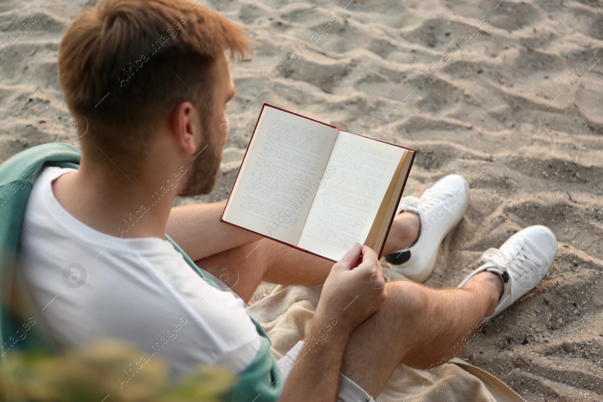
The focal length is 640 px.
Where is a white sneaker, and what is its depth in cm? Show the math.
Position in the image: (432, 225)
Endpoints: (404, 275), (458, 175)
Size in the image = √((458 - 404)² + (275 - 175)²) = 114 px
Actual size ≈ 23.4 cm
Distance = focal length · actual size / size in the image = 640 · 23.4 / 114 = 131.4 cm
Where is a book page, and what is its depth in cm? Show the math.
Position in the image: (280, 175)
Endpoints: (257, 231), (303, 118)
Size in the image = √((303 - 257)² + (231 - 118)²) = 122 px
Actual size ≈ 20.6 cm
Distance = focal length · actual size / size in the image = 640 · 20.6 / 122 = 108.1 cm
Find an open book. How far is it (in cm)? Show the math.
Position in the image: (318, 184)
Endpoints: (238, 173), (401, 195)
Size in the image = √((401 - 238)² + (195 - 173)²) = 164 px
Actual size ≈ 27.4 cm
Distance = focal length · actual size / size in the image = 640 · 27.4 / 164 = 106.9 cm
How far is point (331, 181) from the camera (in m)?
1.064
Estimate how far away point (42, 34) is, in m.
1.667
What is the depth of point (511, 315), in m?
1.232
